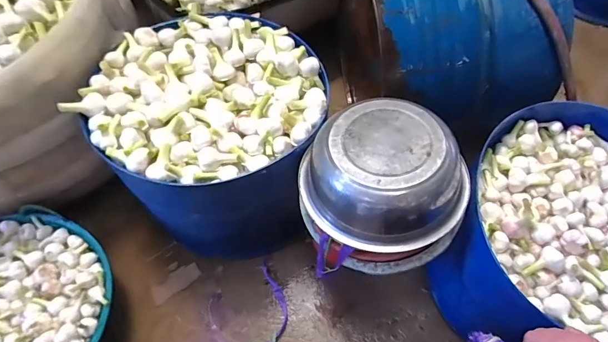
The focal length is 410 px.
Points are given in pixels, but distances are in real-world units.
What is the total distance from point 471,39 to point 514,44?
5.00 inches

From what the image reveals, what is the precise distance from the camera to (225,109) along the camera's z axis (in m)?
1.05

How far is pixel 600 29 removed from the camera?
156.4 centimetres

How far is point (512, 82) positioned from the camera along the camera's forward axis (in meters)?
1.12

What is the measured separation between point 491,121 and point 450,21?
305 mm

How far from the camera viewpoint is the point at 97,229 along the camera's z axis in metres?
1.34

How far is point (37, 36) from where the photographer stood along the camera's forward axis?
1035mm

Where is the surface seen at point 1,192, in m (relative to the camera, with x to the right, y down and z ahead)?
(-0.840, 0.065, 1.240)

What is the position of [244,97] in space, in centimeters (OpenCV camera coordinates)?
(-14.6, -18.5, 107.6)

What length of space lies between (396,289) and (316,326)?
0.26m

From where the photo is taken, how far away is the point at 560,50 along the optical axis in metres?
1.08

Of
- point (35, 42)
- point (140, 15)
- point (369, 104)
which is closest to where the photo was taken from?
point (369, 104)

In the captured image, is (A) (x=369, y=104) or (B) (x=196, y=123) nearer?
(A) (x=369, y=104)

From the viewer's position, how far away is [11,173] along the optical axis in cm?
119.6

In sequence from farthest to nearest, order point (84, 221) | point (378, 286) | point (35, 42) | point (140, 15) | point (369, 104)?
point (140, 15), point (84, 221), point (378, 286), point (35, 42), point (369, 104)

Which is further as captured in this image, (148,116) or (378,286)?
(378,286)

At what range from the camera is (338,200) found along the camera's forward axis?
82.5 cm

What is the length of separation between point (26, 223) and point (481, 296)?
1.26 metres

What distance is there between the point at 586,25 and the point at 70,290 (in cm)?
208.3

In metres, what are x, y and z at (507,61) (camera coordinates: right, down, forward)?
(0.571, -0.304, 1.095)

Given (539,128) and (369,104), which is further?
(539,128)

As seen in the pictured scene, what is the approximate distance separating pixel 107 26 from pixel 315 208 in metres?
0.80

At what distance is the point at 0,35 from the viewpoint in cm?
97.9
